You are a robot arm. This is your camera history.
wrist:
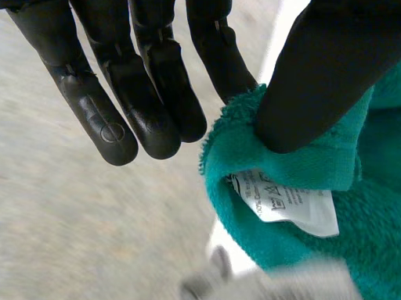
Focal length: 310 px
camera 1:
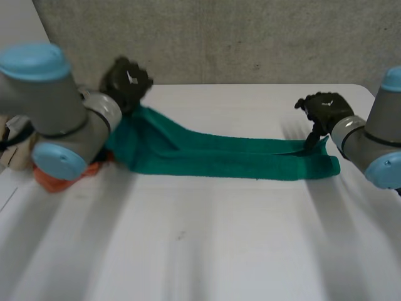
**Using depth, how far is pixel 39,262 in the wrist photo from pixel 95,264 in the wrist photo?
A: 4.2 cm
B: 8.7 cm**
B: 8.7 cm

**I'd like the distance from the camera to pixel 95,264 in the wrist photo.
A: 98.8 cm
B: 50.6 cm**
B: 50.6 cm

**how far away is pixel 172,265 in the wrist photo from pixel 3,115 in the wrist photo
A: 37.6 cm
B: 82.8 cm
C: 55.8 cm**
A: 37.6 cm

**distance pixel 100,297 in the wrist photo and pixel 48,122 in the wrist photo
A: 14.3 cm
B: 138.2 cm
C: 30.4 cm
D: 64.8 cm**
C: 30.4 cm

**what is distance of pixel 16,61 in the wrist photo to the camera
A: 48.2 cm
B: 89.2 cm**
A: 48.2 cm

